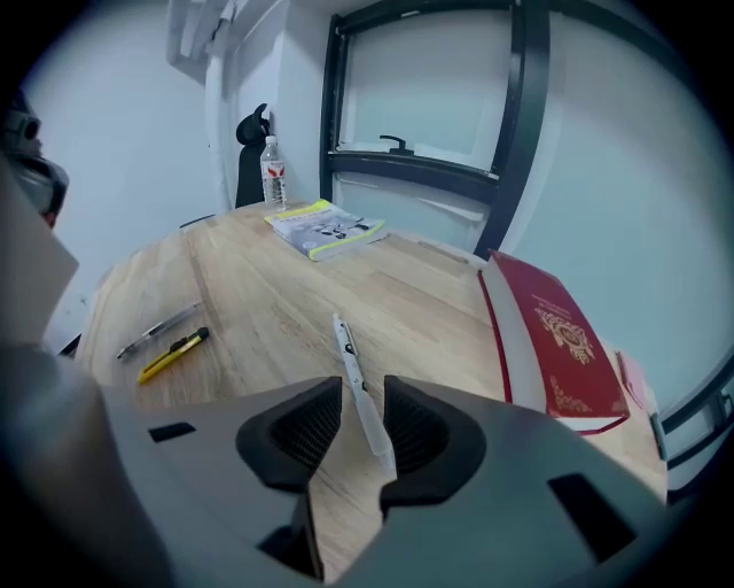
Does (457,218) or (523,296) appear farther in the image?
(457,218)

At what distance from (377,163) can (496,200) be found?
0.538 metres

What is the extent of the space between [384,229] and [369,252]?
3.39 inches

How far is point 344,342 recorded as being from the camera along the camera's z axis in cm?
15.7

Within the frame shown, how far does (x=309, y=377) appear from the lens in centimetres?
13.6

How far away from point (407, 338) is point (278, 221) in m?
0.398

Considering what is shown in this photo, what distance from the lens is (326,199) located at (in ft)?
3.300

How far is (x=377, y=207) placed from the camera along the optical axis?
0.879 metres

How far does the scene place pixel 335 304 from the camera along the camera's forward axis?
206 millimetres

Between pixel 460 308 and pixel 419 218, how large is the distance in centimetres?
66.7

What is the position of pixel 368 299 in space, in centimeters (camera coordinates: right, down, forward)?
(0.6, 1.1, 21.9)

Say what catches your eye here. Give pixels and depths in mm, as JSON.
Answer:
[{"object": "white pen", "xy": [348, 343], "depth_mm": 156}]

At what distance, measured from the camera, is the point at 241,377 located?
0.410ft

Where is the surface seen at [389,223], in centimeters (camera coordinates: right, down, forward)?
(13.5, -35.9, 88.2)

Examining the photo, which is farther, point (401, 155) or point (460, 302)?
point (401, 155)

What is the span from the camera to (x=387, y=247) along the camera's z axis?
0.339 metres

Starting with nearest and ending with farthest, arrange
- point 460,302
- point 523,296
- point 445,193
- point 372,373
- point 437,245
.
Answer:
1. point 372,373
2. point 523,296
3. point 460,302
4. point 437,245
5. point 445,193

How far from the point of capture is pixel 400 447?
0.258ft
